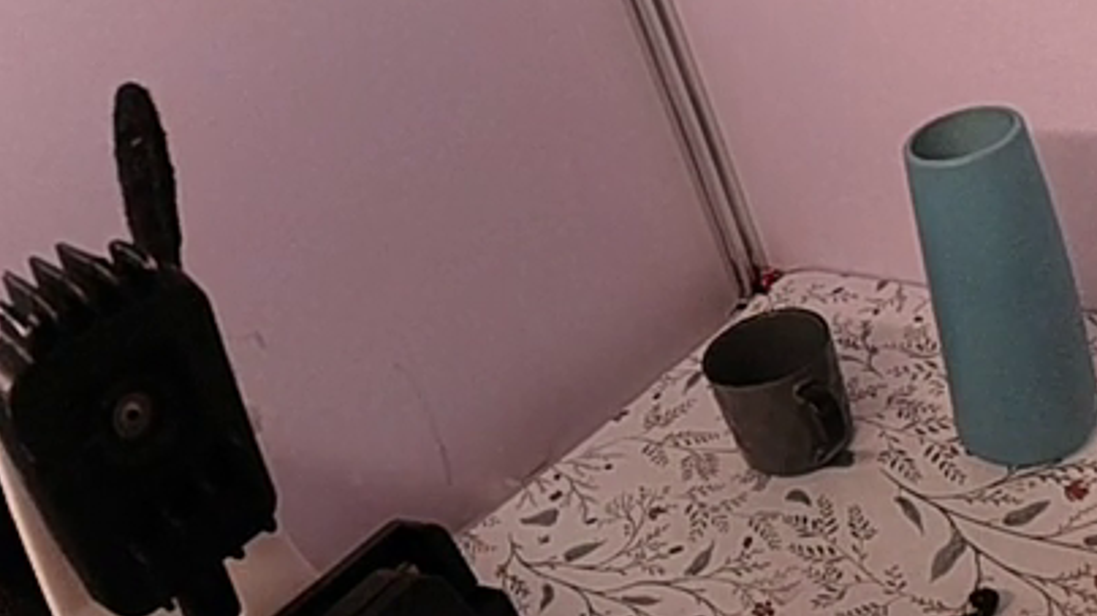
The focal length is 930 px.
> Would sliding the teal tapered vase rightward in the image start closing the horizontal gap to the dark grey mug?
no
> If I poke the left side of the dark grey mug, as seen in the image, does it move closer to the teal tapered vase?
yes
